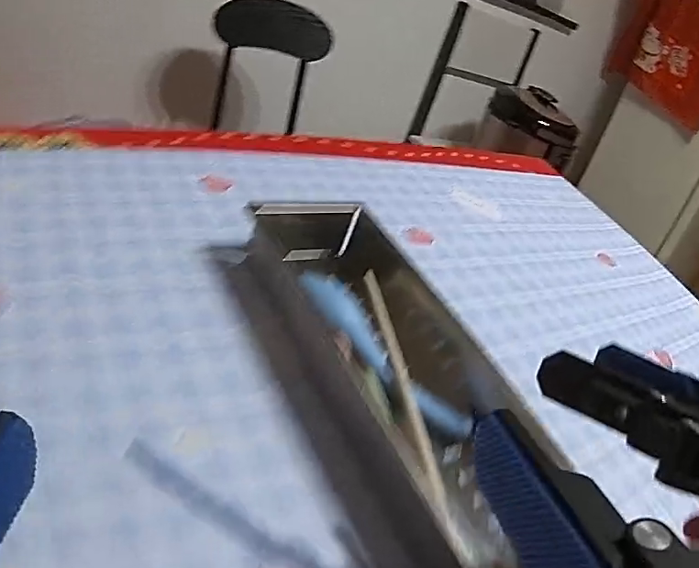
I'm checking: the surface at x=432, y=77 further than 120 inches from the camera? No.
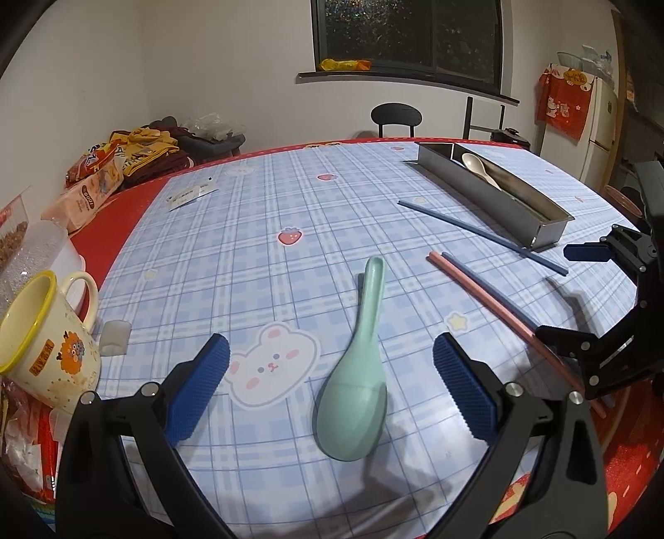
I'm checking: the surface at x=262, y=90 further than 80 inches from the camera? No.
